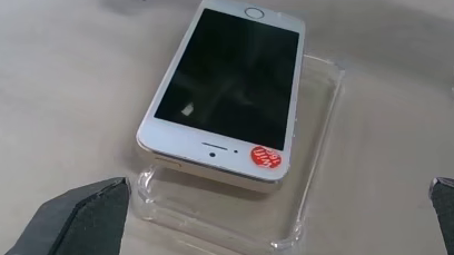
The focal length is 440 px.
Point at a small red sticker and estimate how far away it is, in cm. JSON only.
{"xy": [265, 157], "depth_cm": 15.8}
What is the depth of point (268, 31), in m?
0.217
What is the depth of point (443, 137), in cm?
20.5
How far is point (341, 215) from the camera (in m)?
0.163
